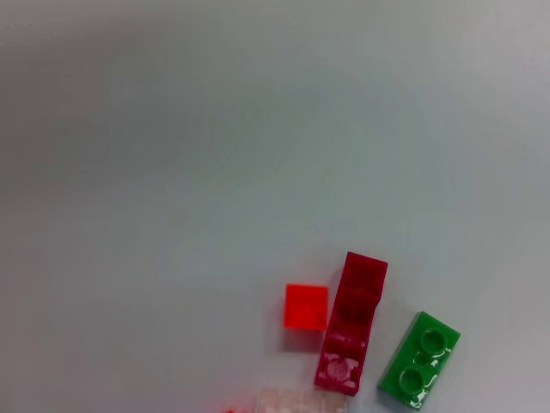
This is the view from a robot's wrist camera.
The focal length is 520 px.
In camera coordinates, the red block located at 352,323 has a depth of 192 mm.
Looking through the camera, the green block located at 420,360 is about 186 mm away.
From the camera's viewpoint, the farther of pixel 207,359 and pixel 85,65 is pixel 85,65.
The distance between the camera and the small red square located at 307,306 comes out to 192 mm.
